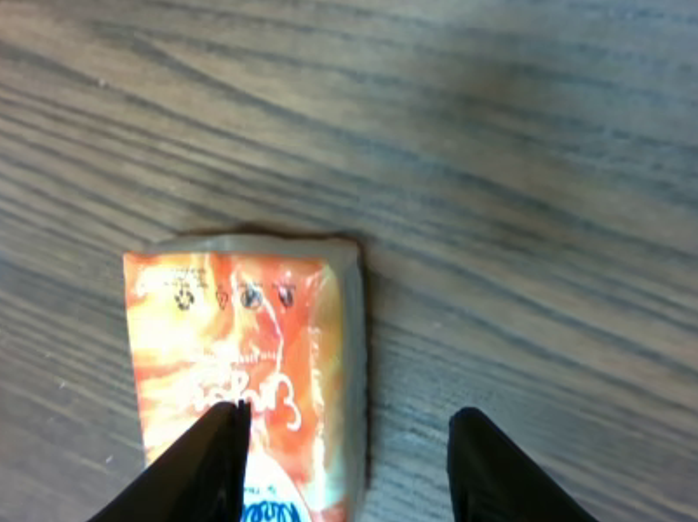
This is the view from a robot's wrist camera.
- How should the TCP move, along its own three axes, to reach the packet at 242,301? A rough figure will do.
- Go 2 cm left, 1 cm up and 3 cm forward.
